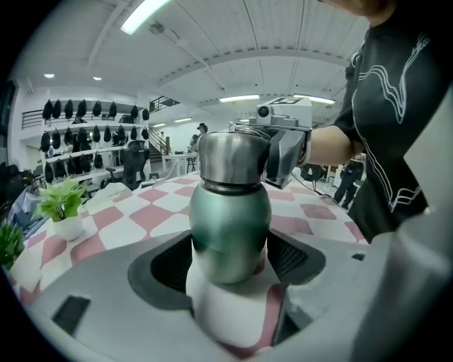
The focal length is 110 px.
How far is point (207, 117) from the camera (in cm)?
455.1
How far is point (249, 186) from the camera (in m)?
0.070
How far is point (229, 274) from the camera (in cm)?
7.0
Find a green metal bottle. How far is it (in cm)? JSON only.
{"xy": [229, 226], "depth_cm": 6.3}
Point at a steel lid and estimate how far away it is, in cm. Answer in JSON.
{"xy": [234, 158], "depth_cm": 6.6}
